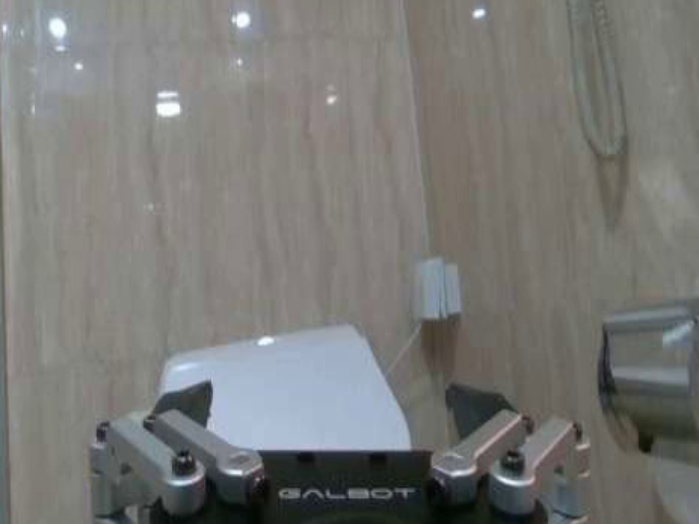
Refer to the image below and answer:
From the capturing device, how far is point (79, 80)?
1.148 meters

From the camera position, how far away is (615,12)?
718 millimetres

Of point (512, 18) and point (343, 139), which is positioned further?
point (343, 139)

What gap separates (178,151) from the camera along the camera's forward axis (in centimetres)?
119.9

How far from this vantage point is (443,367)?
131.3 cm

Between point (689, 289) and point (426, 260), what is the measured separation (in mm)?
718

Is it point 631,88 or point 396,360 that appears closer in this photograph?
point 631,88

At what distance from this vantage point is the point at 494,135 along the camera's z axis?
3.363ft

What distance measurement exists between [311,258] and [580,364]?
65.0 cm

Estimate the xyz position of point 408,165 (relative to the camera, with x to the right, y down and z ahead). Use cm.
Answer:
(16.0, -20.2, 136.6)

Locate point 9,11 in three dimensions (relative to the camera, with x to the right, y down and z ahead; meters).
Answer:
(-0.837, -0.463, 1.117)

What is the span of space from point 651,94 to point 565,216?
207mm

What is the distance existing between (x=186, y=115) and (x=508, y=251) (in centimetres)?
80.3

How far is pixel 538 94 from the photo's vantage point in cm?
88.9

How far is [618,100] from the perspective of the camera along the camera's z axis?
0.716 meters

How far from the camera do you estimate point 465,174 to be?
114.2 cm

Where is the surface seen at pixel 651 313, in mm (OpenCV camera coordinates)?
(332, 42, 575)

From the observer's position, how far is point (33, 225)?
42.93 inches

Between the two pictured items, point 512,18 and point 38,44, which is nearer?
point 512,18

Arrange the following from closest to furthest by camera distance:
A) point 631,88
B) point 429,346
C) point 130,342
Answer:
point 631,88 → point 130,342 → point 429,346

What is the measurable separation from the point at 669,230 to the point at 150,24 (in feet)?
3.787

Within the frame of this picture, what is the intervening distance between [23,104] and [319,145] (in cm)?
73.5

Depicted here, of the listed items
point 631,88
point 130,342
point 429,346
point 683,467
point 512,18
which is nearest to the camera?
point 683,467
